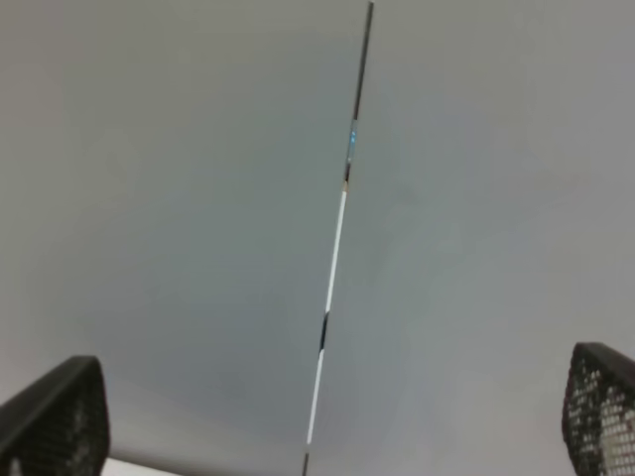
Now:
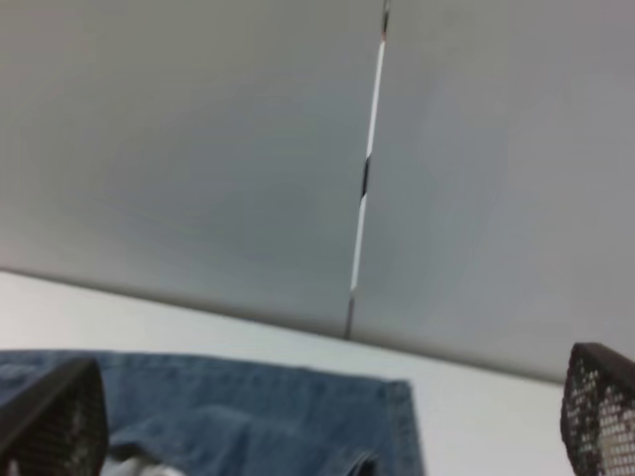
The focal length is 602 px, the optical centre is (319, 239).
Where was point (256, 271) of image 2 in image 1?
[210, 423]
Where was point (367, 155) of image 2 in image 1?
[326, 311]
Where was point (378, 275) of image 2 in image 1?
[334, 430]
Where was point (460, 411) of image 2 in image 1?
out of view
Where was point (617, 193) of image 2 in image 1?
[560, 358]
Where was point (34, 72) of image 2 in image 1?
[5, 223]
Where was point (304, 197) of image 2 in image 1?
[262, 350]
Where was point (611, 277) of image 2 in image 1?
[561, 438]
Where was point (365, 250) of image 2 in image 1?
[322, 404]
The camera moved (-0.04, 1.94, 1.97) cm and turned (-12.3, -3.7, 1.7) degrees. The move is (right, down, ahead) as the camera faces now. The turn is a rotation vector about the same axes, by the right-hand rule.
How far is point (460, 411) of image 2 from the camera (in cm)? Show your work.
In image 1: out of view, so can't triangulate
Estimated depth ≈ 57.8 cm
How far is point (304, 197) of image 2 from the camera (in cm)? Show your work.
In image 1: (262, 350)
Lens distortion: small
Corrected for the turn = (262, 350) rotated by (12.3, 3.7, -1.7) degrees = (303, 220)
Disparity in y = 220 − 197 = 23 px
Pixels from centre = 220 − 239 = -19 px
Depth = (focal length × move down − pixels from centre × move ahead) / disparity = (602 × 1.94 − (-19) × 1.97) / 23 = (1167.88 − (-37.43)) / 23 = 1205.31 / 23 = 52.4 cm
